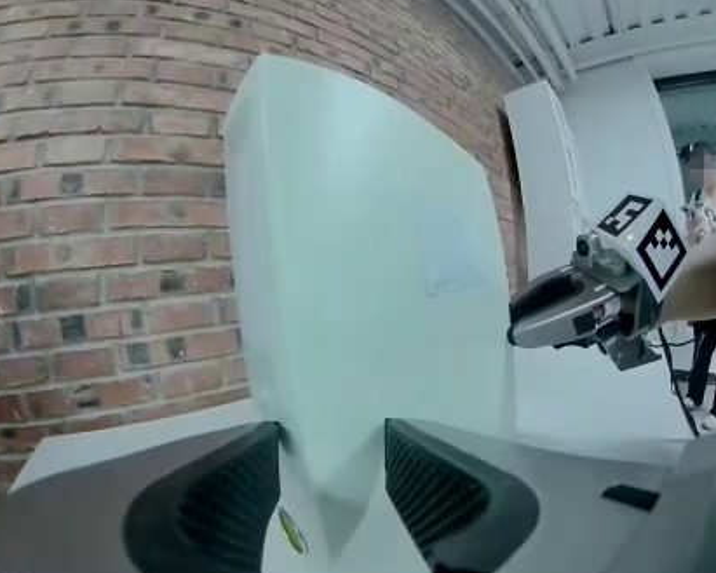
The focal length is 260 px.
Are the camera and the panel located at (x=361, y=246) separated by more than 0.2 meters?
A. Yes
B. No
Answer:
B
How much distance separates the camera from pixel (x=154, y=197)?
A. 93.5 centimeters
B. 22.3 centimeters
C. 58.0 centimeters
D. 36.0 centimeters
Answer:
D
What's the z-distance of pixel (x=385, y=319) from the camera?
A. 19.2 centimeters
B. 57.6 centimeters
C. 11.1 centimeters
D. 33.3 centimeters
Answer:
C
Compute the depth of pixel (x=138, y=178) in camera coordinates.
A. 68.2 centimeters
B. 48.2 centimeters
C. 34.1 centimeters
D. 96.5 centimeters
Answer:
C
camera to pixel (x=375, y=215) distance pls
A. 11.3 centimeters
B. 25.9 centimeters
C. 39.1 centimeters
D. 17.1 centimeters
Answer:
A
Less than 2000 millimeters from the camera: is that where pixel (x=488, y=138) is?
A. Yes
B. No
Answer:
A
